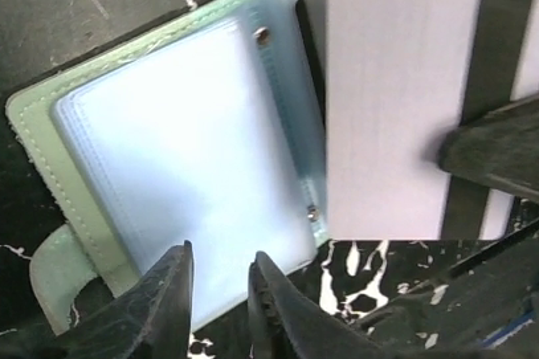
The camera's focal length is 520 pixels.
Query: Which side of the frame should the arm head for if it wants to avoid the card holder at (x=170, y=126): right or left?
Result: Right.
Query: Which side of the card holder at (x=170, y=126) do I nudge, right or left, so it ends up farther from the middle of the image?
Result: Right.
